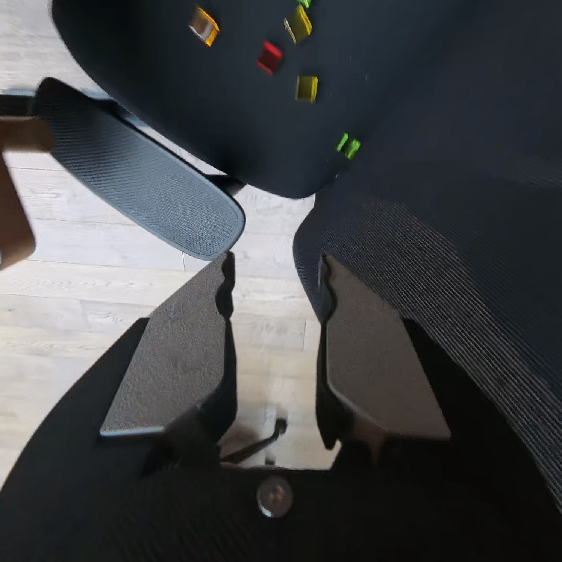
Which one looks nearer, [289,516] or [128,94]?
[289,516]

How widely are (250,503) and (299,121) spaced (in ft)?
1.55

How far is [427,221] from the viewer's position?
21.2 centimetres

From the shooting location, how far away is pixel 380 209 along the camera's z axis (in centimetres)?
25.3

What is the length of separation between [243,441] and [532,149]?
1713 millimetres

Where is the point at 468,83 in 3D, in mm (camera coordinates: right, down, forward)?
(142, -149, 232)

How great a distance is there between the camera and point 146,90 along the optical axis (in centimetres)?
41.5

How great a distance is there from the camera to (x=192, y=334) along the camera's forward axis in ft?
0.28

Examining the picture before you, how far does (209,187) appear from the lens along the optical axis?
0.33 m

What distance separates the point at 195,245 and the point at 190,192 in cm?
6.5

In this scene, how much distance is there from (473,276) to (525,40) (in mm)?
172

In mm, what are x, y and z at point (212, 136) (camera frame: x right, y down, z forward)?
(-101, -211, 443)

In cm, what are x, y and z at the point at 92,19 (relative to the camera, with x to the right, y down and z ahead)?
(-23.9, -33.1, 38.4)

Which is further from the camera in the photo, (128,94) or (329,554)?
(128,94)

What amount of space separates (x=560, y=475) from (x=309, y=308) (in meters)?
1.02

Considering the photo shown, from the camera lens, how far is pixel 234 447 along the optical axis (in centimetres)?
161.5

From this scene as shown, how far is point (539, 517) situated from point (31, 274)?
1500mm

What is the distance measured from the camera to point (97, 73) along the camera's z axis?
0.41 m

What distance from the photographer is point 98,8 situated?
379 mm

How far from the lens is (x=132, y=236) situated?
1048 millimetres

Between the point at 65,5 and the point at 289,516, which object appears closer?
the point at 289,516
